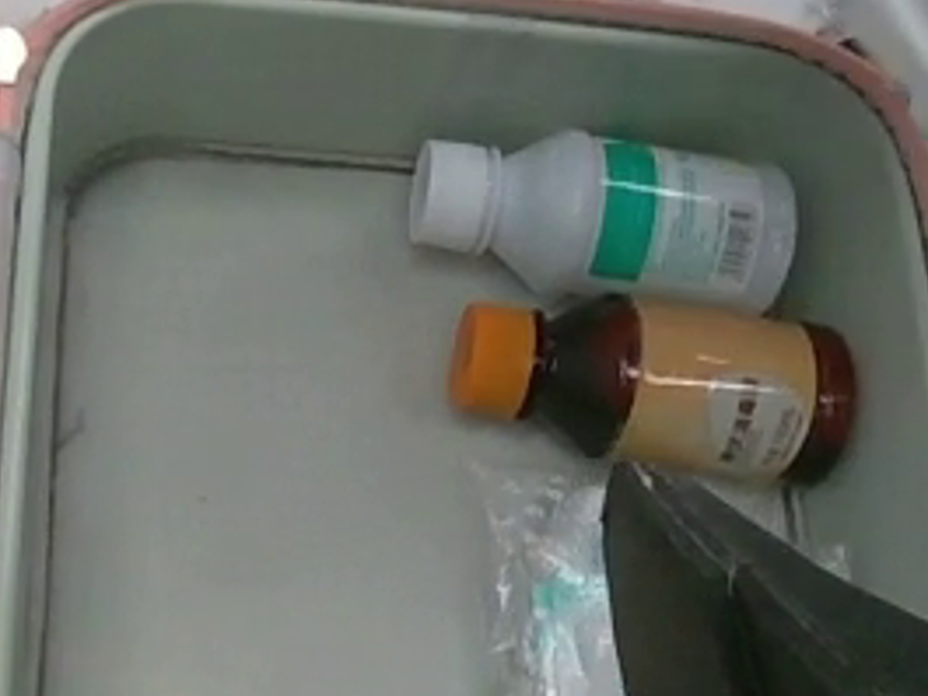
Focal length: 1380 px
Determine the length of the white bottle at pixel (579, 211). (Unit: cm)
Answer: Roughly 10.2 centimeters.
Give me the range from the camera to the orange cap at pixel (492, 361). (Unit: cm)
Answer: The camera is 34.8 centimeters from the orange cap at pixel (492, 361).
How wide do my fingers need to spread to hold the white bottle at pixel (579, 211)? (Unit: cm)
Answer: Something like 3.9 centimeters.
Depth reading at the brown bottle at pixel (688, 386)? (Unit: cm)
Answer: Maybe 34.4 centimeters.
How far away does the white bottle at pixel (579, 211) sit from the point where this was shot? (Unit: cm)
Answer: Close to 35.8 centimeters.
